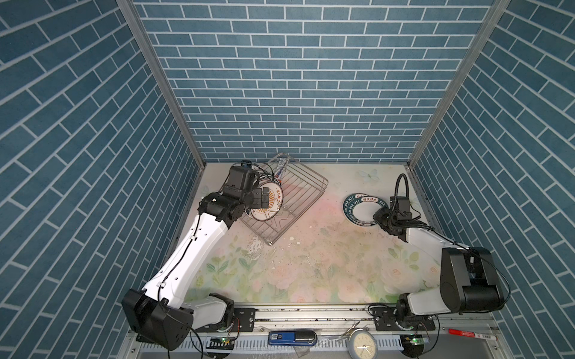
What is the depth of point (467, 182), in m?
0.867
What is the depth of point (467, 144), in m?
0.862
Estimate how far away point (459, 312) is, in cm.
44.2
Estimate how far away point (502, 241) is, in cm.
72.2
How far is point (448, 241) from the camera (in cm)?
52.7
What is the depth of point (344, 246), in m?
0.929
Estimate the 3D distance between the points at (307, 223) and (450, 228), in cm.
63.3
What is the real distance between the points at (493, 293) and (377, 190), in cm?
70.8
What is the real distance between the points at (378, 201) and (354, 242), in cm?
22.6
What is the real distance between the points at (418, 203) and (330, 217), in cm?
44.7
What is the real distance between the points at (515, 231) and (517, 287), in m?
0.171
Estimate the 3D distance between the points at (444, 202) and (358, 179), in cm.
40.1
